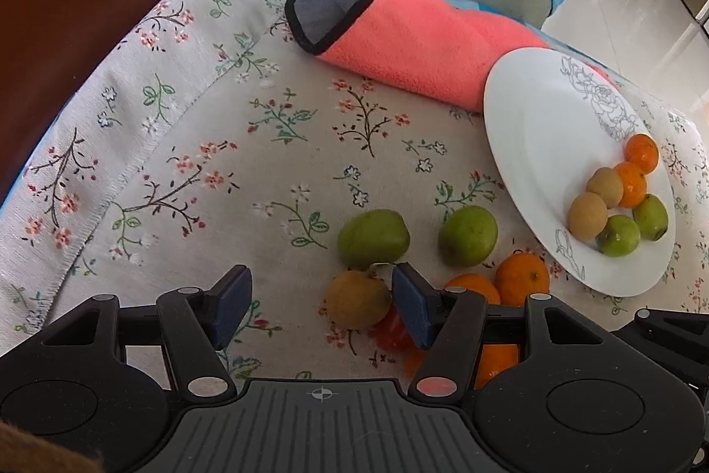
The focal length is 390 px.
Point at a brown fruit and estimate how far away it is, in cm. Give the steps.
Location: (359, 300)
Edge pixels: (327, 288), (385, 316)
Apparent span = sqrt((385 - 327)^2 + (316 - 288)^2) = 64 px
Actual span ≈ 2.8 cm
Depth = focal length * actual span / apparent span = 390 * 2.8 / 64 = 17.1 cm
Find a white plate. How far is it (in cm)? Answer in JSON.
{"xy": [556, 122], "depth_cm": 25.6}
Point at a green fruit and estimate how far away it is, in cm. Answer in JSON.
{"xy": [469, 231], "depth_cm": 18.3}
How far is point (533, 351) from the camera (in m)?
0.064
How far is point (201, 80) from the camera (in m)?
0.240
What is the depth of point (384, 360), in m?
0.170
